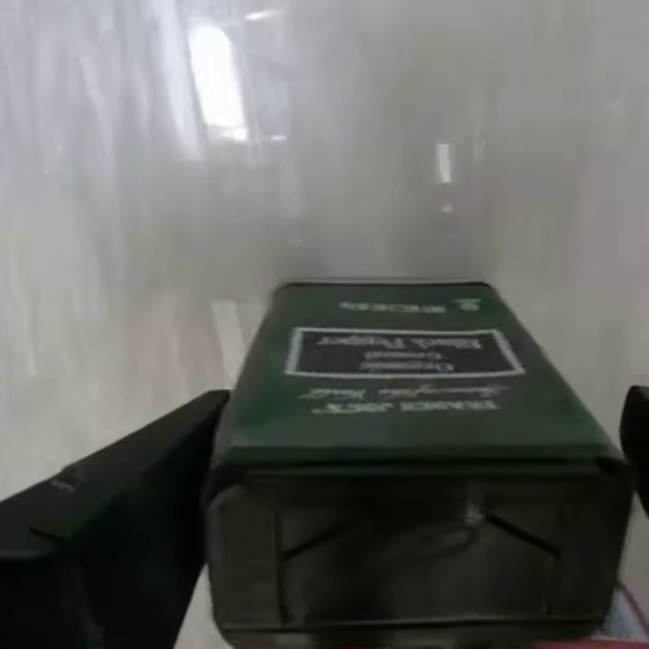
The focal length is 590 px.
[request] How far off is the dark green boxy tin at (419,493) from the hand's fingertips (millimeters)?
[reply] 33 millimeters.
